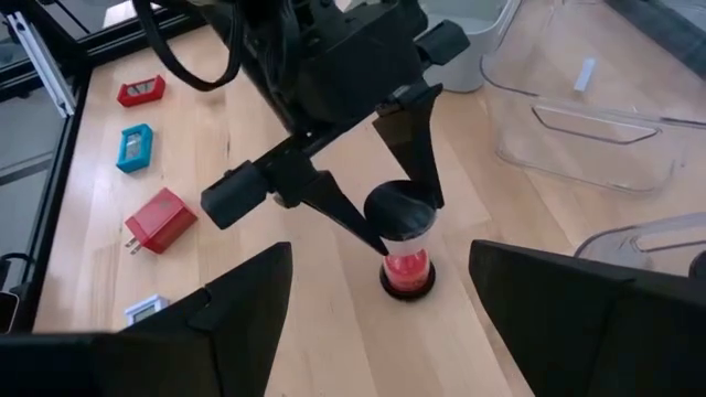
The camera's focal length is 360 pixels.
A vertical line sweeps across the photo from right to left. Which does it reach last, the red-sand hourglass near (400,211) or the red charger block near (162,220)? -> the red charger block
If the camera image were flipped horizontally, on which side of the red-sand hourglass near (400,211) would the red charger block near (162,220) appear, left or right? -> right
